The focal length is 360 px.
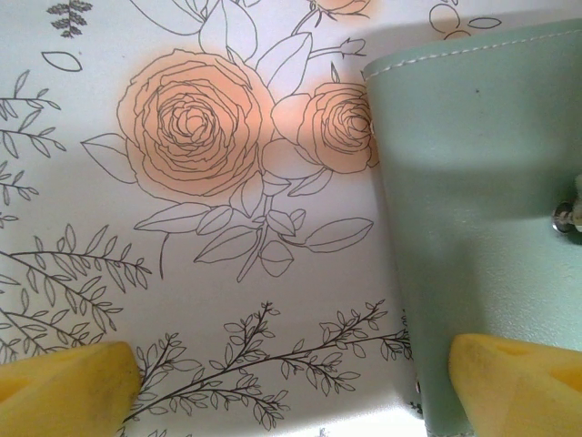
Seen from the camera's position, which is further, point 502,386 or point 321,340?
point 321,340

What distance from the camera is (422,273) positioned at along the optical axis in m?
0.09

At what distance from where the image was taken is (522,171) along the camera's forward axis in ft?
0.29

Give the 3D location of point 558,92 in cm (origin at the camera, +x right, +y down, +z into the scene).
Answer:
(6.6, -3.2, 8.7)

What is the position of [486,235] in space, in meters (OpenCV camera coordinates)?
(0.048, 0.004, 0.088)

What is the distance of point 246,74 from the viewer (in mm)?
96

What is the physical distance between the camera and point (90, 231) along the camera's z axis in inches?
3.53

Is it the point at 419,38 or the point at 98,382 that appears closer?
the point at 98,382

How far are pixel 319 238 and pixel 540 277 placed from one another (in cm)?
5.8

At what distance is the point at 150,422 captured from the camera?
0.304 ft

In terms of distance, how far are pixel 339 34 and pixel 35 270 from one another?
10.2 centimetres

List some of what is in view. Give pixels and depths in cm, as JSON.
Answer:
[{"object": "metal snap stud", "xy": [566, 218], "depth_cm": 8.9}]

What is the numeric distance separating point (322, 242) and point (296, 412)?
0.05 meters

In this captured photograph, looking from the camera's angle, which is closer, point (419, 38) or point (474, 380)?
point (474, 380)

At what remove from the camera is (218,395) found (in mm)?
95

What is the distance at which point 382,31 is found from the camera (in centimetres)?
10.2

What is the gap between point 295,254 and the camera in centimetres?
9.8

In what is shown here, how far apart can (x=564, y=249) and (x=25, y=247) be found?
136mm
